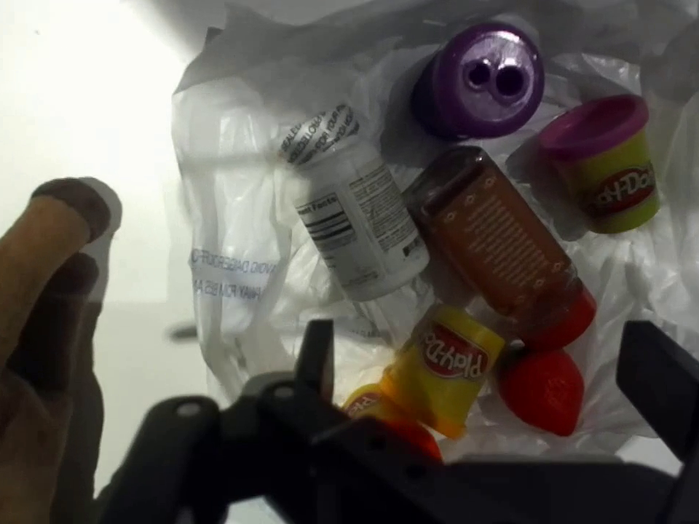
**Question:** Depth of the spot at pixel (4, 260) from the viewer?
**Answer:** 21.7 centimetres.

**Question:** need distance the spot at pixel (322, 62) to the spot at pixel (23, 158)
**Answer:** 14.6 centimetres.

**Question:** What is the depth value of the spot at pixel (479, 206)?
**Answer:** 24.0 centimetres.

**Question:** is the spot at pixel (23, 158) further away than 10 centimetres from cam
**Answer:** Yes.

